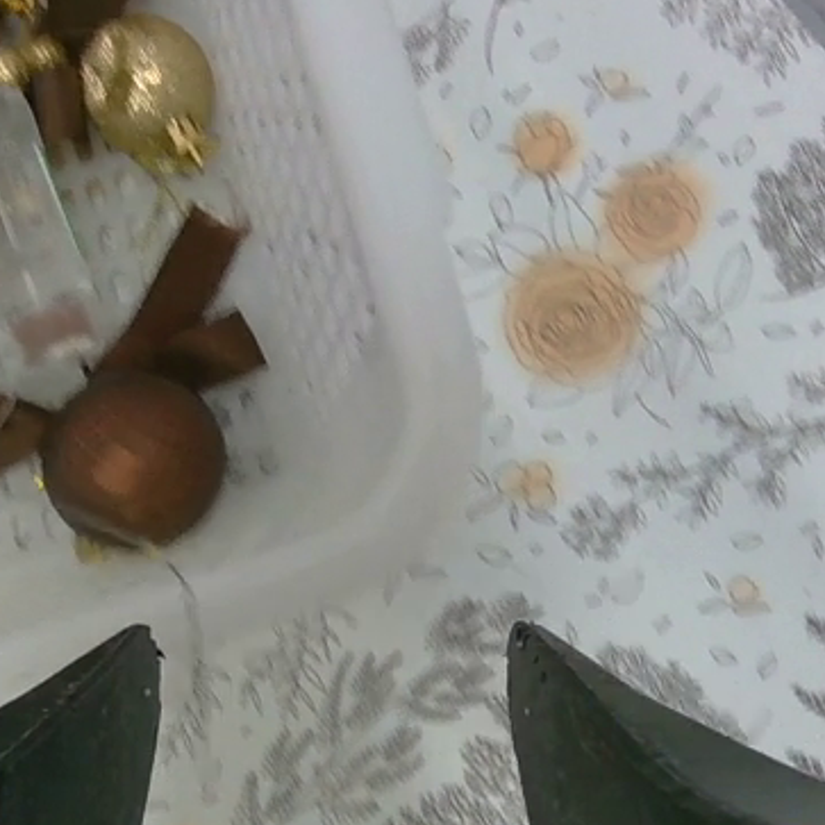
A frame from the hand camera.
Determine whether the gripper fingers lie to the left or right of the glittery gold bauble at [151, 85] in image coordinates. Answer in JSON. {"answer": "right"}
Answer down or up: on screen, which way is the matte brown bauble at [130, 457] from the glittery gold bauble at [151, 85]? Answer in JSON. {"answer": "down"}
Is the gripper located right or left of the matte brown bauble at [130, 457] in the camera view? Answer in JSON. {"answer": "right"}
